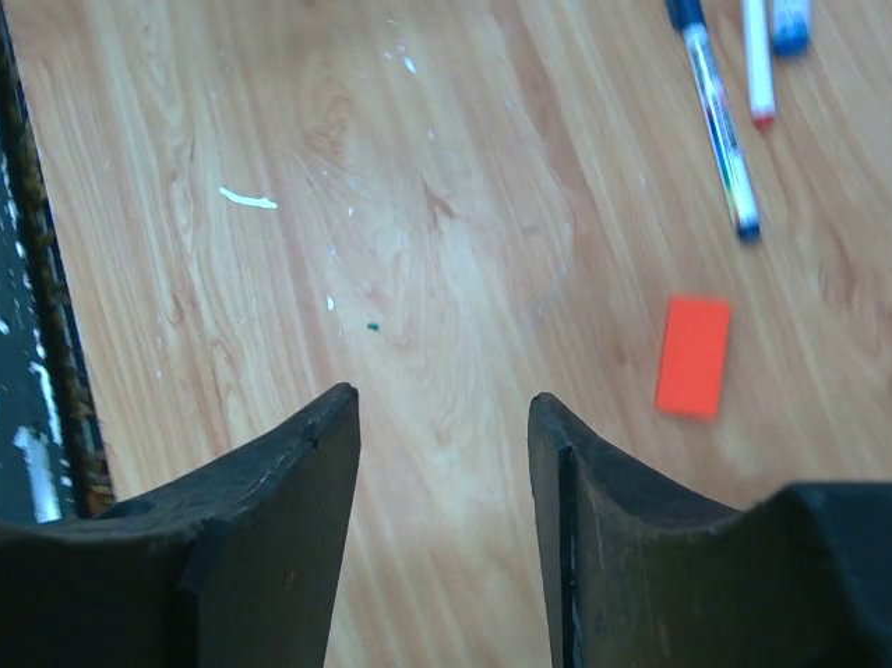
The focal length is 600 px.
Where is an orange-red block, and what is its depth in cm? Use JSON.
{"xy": [691, 349], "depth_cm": 25.4}
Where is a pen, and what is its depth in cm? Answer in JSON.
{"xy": [729, 156], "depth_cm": 26.3}
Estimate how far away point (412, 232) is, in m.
0.291
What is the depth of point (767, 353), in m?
0.261
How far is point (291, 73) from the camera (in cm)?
30.9
